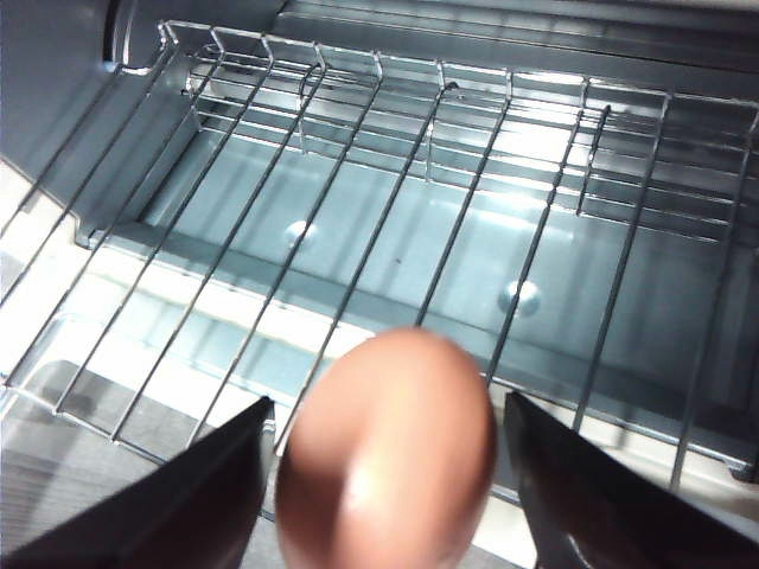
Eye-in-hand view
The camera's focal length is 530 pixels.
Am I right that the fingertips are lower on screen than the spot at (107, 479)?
no
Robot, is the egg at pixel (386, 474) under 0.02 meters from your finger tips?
no
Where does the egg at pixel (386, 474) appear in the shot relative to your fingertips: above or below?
below
